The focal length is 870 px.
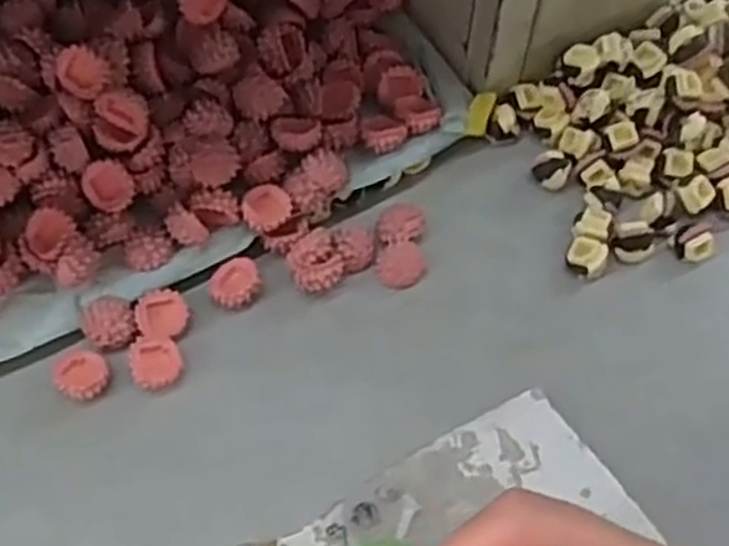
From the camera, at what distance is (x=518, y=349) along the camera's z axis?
0.332 m

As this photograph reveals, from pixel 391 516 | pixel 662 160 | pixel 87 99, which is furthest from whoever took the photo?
pixel 662 160

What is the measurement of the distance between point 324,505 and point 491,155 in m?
0.171

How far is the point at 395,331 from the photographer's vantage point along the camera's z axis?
1.104 feet

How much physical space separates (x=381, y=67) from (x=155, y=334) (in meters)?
0.150

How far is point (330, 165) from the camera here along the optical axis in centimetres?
34.6

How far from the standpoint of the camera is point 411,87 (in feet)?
1.231

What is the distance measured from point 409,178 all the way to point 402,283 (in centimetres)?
5.2

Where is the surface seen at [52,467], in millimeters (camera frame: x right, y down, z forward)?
(-112, 70, 311)

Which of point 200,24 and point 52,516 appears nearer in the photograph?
point 52,516

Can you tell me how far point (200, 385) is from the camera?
1.063ft

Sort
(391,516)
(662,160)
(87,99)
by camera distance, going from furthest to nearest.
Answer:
(662,160)
(87,99)
(391,516)

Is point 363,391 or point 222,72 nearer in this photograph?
point 363,391

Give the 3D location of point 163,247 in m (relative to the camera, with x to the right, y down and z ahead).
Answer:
(-0.078, -0.010, 0.337)

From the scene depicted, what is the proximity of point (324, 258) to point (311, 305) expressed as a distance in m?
0.020

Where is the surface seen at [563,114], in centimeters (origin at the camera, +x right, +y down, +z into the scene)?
(8.7, -7.0, 38.0)

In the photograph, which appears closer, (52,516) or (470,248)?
(52,516)

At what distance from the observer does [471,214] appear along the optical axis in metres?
0.366

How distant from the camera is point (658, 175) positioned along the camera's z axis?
0.370 metres

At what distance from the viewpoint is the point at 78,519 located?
11.87 inches

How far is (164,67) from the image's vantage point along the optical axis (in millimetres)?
360

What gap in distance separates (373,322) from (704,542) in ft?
0.464
